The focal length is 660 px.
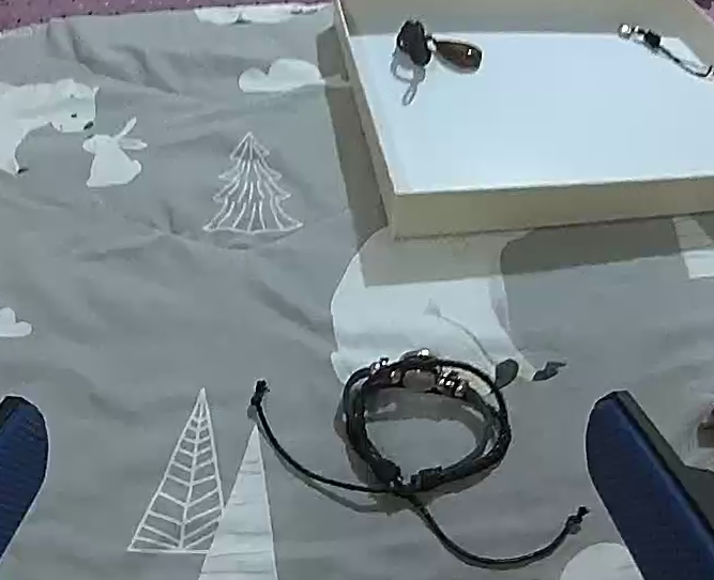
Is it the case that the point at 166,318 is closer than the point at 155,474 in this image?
No

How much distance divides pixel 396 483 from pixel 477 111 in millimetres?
267

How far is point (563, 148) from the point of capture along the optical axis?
41.3cm

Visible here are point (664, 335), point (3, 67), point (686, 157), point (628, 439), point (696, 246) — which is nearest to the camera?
point (628, 439)

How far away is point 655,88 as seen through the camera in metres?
0.466

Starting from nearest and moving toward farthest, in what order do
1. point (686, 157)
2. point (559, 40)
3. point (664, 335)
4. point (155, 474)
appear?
point (155, 474), point (664, 335), point (686, 157), point (559, 40)

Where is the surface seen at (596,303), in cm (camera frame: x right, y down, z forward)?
(12.6, 0.9, 33.3)

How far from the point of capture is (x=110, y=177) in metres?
0.376

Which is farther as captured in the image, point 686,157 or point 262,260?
point 686,157

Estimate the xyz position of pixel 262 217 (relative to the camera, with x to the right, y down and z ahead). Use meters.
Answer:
(-0.052, -0.040, 0.361)

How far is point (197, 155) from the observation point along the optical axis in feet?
1.283

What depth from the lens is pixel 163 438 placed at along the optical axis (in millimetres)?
274

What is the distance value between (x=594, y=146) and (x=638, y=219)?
6.9 centimetres

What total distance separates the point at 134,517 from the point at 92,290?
126 mm

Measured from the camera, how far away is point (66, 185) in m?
0.370

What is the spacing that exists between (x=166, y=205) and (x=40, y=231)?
75 mm

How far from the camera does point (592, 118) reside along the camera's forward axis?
1.430 feet

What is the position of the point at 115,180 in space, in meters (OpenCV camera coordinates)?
(-0.144, -0.064, 0.373)

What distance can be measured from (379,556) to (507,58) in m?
0.378

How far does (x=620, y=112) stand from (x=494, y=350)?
0.237m

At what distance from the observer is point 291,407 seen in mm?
289

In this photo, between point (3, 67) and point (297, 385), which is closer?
point (297, 385)

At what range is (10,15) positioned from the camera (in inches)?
41.55
